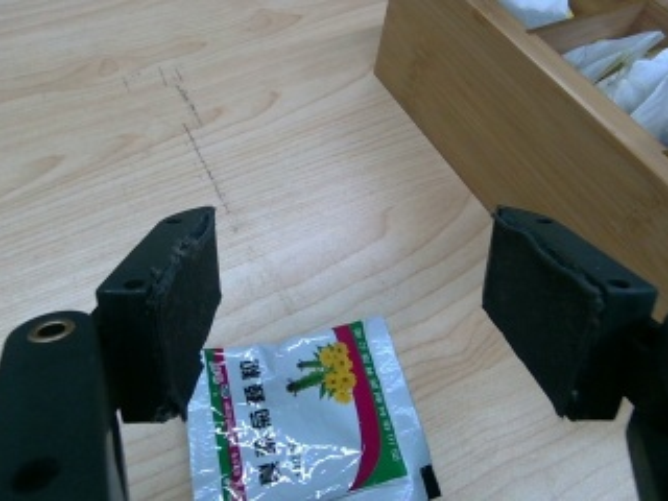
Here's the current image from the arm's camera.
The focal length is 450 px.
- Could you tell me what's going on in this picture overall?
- Two black gripper jaws reach over a light surface with a wood-grain pattern, where a shiny printed sachet lies near the bottom. At the upper right is a wooden box with compartments holding whitish packets or wrappers. A few dark scuff marks run across the surface on the left.
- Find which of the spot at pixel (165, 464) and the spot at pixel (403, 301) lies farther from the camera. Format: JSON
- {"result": "spot at pixel (403, 301)"}
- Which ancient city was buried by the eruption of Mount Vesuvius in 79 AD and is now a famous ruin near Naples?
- Pompeii
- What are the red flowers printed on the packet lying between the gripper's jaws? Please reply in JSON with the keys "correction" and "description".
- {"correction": "The flowers are yellow, not red.", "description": "A cluster of yellow flowers with green stems or leaves"}
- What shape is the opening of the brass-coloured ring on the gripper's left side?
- Round
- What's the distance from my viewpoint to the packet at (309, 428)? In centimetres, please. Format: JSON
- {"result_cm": 15.7}
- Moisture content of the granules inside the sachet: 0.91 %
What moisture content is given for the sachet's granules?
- 0.91 %
